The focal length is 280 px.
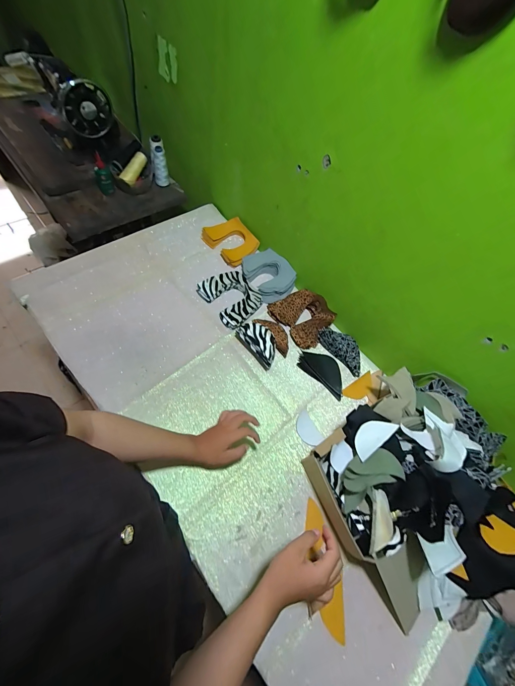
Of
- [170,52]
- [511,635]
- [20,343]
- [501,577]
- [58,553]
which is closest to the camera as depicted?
[58,553]

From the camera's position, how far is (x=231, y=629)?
35.4 centimetres

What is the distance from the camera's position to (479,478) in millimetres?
483

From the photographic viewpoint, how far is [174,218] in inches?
35.00

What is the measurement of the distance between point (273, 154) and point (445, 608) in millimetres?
987

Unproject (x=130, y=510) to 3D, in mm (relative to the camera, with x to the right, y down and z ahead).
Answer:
(-121, 161, 272)

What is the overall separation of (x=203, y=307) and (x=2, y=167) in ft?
6.621

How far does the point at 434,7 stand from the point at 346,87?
14.3 cm

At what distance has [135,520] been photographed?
26.7 centimetres

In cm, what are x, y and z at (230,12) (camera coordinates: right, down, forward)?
(-5.2, -62.8, 53.9)

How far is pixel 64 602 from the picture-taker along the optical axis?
0.647 feet

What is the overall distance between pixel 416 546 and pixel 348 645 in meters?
0.202

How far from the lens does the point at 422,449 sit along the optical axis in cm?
53.1

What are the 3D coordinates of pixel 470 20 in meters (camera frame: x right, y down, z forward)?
(0.244, -0.369, 0.325)

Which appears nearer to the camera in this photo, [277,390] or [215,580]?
[215,580]

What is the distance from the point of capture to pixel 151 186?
91.1 cm

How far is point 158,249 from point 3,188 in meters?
1.649

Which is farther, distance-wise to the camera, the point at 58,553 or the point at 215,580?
the point at 215,580

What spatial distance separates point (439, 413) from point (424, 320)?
20.4 centimetres

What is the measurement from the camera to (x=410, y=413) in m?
0.602

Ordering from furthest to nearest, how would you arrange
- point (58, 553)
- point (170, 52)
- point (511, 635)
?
1. point (170, 52)
2. point (511, 635)
3. point (58, 553)

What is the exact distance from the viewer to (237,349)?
2.363ft

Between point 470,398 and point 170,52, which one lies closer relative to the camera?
point 470,398
